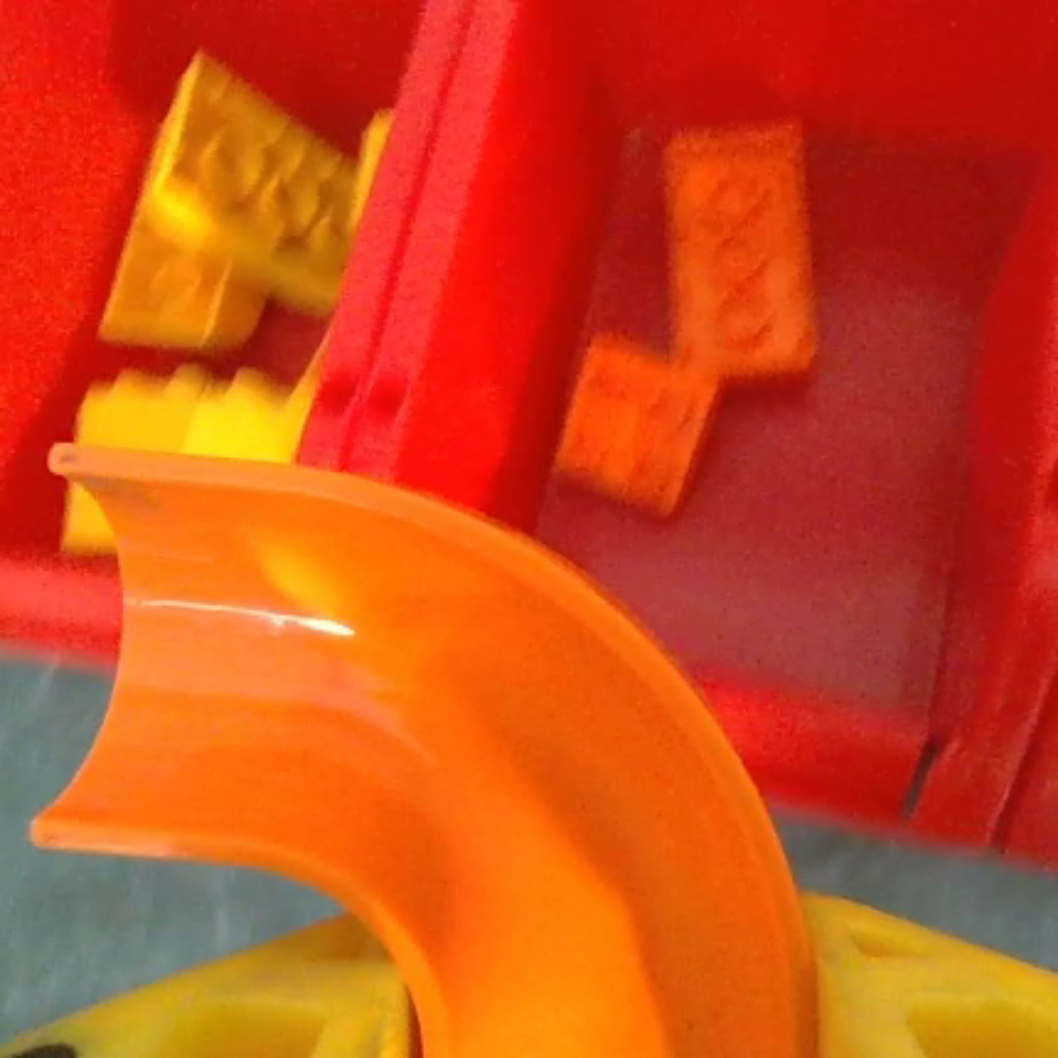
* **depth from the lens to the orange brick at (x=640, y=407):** 0.23 metres
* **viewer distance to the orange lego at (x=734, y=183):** 0.23 metres
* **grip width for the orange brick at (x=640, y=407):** 0.03 metres
